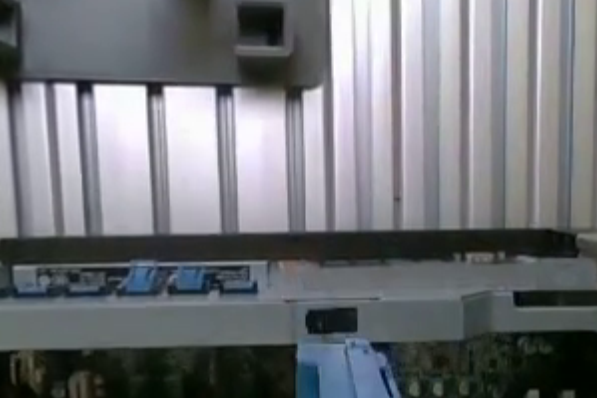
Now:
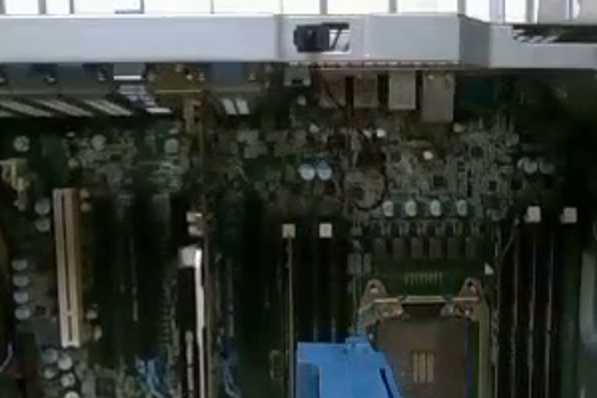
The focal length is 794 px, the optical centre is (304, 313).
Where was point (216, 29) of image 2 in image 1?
[233, 315]
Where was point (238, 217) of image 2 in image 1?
[248, 395]
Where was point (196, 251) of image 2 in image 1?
out of view
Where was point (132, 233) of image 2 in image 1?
out of view
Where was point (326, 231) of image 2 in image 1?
out of view
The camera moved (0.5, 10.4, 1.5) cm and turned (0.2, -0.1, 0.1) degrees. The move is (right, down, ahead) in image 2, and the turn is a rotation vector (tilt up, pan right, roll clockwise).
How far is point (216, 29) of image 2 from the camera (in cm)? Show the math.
Same point in image 1: (233, 315)
Lens distortion: small
Without the rotation = (233, 315) rotated by (-0.2, 0.1, -0.1) degrees = (234, 318)
Disparity in y = 318 - 29 = 289 px
Pixels from centre = 318 - 313 = 5 px
Depth = (focal length × move down - pixels from centre × move ahead) / disparity = (794 × 10.4 - 5 × 1.5) / 289 = (8257.6 - 7.5) / 289 = 8250.1 / 289 = 28.5 cm
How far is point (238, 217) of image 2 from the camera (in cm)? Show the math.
Same point in image 1: (248, 395)
Lens distortion: small
Without the rotation = (248, 395) rotated by (-0.2, 0.1, -0.1) degrees = (250, 398)
Disparity in y = 398 - 217 = 181 px
Pixels from centre = 398 - 313 = 85 px
Depth = (focal length × move down - pixels from centre × move ahead) / disparity = (794 × 10.4 - 85 × 1.5) / 181 = (8257.6 - 127.5) / 181 = 8130.1 / 181 = 44.9 cm
